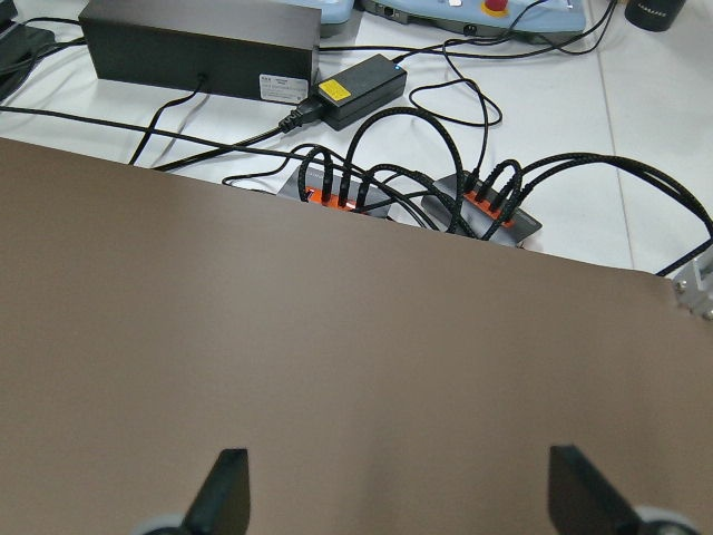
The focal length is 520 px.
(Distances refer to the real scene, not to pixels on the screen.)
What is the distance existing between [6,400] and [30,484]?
49 mm

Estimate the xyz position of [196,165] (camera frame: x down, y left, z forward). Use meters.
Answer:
(-0.096, 0.147, 0.476)

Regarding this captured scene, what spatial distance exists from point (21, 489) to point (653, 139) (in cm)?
64.9

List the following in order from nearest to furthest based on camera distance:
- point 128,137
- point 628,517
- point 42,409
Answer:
point 628,517
point 42,409
point 128,137

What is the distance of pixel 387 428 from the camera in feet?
0.93

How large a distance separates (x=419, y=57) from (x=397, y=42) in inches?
1.37

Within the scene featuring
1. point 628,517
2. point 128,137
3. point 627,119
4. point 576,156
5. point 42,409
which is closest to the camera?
point 628,517

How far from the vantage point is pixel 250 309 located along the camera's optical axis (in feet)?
1.05

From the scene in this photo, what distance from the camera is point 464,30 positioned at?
652 mm

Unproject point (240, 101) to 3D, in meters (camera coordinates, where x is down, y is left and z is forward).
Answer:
(-0.173, 0.120, 0.532)

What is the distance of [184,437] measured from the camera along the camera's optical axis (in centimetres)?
26.7

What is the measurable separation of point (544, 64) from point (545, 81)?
0.129 ft

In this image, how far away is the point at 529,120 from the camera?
1.897 ft

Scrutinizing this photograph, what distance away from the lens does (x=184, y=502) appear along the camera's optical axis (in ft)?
0.81

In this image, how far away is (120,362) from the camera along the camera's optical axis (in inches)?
11.33

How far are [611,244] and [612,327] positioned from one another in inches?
6.47

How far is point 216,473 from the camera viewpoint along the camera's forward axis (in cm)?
13.4

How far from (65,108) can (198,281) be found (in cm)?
29.1

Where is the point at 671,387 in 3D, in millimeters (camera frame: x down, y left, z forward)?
(73, -196, 322)

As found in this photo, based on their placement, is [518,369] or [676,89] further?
[676,89]

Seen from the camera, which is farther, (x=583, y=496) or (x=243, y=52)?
(x=243, y=52)

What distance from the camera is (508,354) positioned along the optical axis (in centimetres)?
32.3
